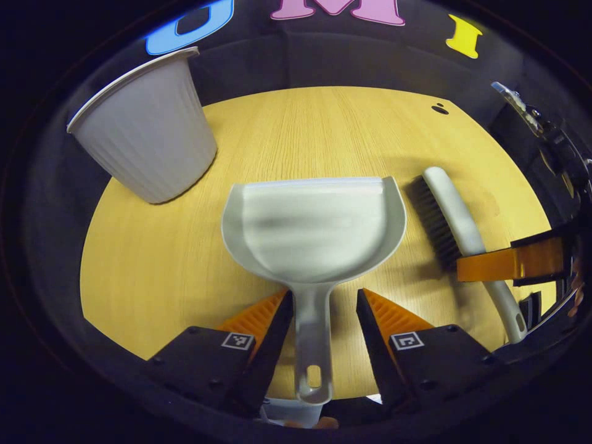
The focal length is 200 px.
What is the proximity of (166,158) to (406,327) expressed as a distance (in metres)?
0.263

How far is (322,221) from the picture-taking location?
0.596ft

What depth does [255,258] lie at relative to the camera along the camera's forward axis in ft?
0.561

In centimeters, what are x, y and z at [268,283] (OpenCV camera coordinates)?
(-2.6, 6.4, 17.2)

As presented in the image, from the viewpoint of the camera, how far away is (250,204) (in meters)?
0.195

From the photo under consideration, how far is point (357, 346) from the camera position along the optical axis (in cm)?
13.5

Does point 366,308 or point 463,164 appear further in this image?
point 463,164

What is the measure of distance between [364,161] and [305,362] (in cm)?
24.0

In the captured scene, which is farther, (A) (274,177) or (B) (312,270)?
(A) (274,177)

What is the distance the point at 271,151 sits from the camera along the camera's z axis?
251 millimetres

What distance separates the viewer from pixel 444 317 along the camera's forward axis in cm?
13.1

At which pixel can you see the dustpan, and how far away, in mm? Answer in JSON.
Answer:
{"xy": [312, 225], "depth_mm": 181}

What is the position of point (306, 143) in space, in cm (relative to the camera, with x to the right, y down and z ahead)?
(1.1, -12.3, 25.1)

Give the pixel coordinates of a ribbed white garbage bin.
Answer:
(143, 126)

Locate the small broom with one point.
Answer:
[460, 228]

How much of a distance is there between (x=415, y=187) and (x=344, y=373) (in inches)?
9.48

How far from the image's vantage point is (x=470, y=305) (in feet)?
0.422

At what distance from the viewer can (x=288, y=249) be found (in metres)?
0.174

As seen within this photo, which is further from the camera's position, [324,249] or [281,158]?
[281,158]

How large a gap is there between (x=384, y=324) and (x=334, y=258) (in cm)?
8.7
